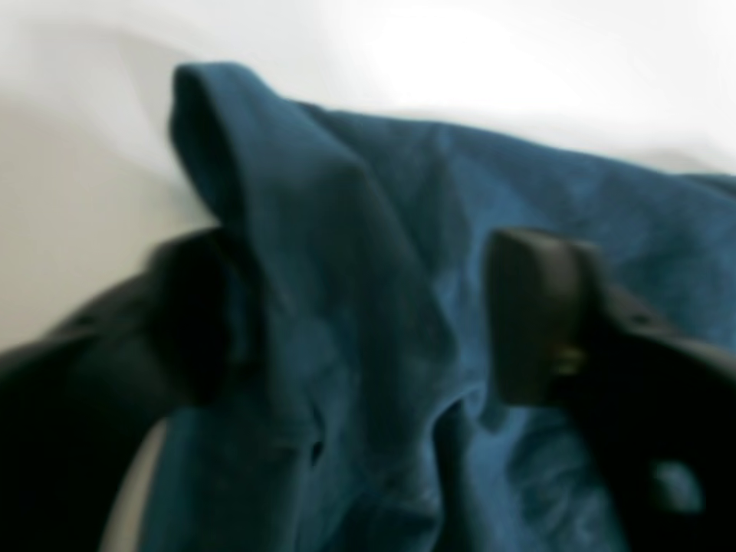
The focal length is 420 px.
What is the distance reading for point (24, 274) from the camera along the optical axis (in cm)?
10.1

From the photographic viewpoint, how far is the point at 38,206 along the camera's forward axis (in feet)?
0.330

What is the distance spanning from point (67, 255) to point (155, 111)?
0.042 meters

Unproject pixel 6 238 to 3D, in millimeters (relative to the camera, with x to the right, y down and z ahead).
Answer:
(-86, -9, 99)

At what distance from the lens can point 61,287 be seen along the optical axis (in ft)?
0.338

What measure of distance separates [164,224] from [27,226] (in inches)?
1.29

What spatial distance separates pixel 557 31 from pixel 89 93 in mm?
136

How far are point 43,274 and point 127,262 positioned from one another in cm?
1.9

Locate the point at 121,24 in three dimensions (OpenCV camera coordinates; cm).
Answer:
(-6.1, -6.2, 10.3)

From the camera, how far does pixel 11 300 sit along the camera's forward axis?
0.100 metres

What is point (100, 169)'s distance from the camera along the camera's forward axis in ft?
0.337

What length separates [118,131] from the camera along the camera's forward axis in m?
0.103

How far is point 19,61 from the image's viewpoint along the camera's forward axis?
3.83 inches

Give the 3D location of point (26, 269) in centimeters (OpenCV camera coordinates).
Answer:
(-8.3, -0.2, 10.1)

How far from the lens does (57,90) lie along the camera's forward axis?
0.100m

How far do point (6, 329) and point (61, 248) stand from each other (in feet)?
0.077

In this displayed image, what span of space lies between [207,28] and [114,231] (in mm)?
57

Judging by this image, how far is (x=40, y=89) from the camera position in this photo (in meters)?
0.099
